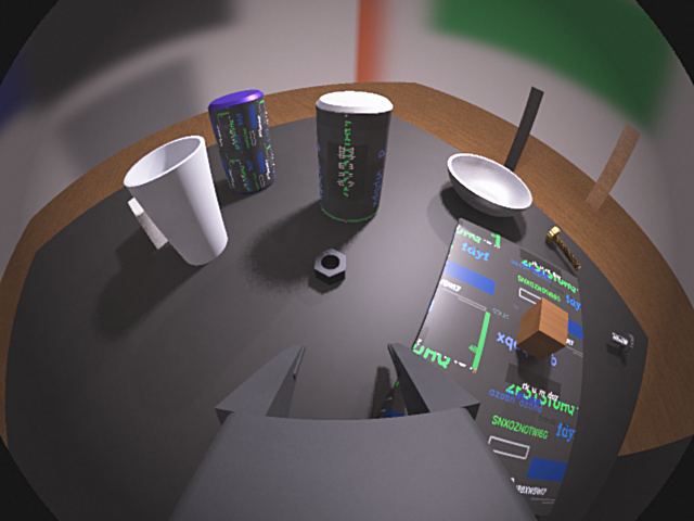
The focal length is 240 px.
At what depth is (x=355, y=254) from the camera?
0.737 feet

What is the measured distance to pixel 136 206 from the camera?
7.59 inches

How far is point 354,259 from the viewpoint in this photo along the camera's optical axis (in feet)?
0.724

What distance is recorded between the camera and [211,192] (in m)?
0.183

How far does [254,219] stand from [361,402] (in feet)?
0.692

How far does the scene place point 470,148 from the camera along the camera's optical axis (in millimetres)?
2069

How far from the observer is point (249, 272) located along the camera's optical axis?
0.208 metres

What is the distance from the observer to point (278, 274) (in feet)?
0.685

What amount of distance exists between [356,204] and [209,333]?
0.577ft

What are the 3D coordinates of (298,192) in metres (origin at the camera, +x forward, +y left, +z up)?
(0.284, 0.059, 0.083)

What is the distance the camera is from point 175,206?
0.150 m

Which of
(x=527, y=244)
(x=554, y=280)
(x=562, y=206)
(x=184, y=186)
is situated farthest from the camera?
(x=562, y=206)

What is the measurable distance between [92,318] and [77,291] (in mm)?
80

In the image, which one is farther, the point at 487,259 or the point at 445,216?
the point at 445,216

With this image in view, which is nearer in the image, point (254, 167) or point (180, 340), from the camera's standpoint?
point (180, 340)

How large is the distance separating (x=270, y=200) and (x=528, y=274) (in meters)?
0.299

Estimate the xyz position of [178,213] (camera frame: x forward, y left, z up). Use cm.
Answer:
(15.5, 13.3, 3.7)
